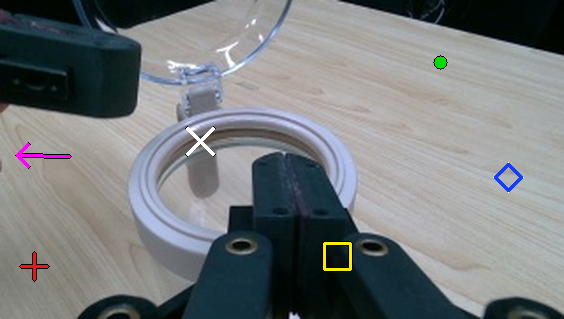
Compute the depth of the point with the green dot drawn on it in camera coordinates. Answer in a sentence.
The point with the green dot drawn on it appears at a camera distance of 415 millimetres.
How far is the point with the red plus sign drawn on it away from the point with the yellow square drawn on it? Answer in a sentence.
The distance from the point with the red plus sign drawn on it to the point with the yellow square drawn on it is 204 millimetres.
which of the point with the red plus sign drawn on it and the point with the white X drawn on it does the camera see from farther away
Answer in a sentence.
From the camera's viewpoint, the farther of the point with the red plus sign drawn on it and the point with the white X drawn on it is the point with the red plus sign drawn on it.
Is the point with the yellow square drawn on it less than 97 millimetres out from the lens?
Yes.
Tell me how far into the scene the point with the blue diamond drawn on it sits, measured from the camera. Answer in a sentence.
From where the picture was taken, the point with the blue diamond drawn on it is about 274 millimetres away.
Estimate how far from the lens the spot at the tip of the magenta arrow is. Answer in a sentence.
The estimated depth of the spot at the tip of the magenta arrow from the camera is 282 millimetres.
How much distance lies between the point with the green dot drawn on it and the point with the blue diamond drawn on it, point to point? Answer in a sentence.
The segment joining the point with the green dot drawn on it and the point with the blue diamond drawn on it has a length of 181 millimetres.
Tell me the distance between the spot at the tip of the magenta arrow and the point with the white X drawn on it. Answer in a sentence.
From the spot at the tip of the magenta arrow to the point with the white X drawn on it it is 214 millimetres.
